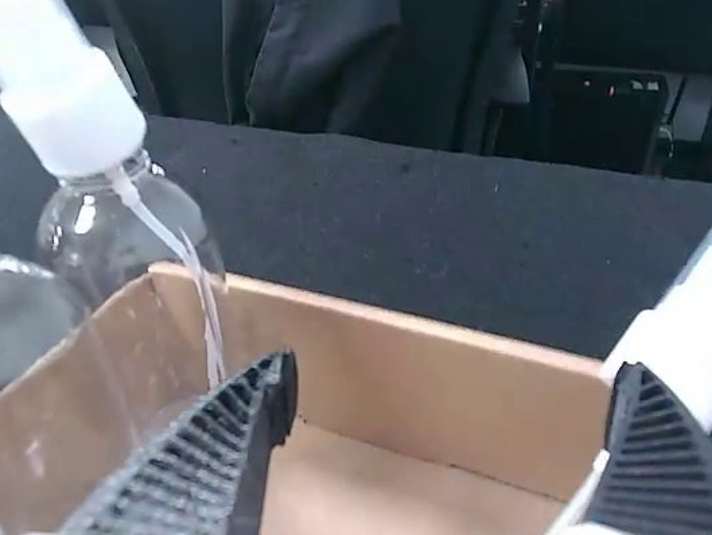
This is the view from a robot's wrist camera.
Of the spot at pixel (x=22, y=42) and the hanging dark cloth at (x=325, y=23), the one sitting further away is the hanging dark cloth at (x=325, y=23).
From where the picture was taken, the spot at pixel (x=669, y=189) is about 280 mm away.
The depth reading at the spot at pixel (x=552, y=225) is 264 mm.
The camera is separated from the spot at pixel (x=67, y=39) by 119 mm.
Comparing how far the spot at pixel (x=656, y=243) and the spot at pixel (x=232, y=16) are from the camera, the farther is the spot at pixel (x=232, y=16).
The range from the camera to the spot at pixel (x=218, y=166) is 320 mm.
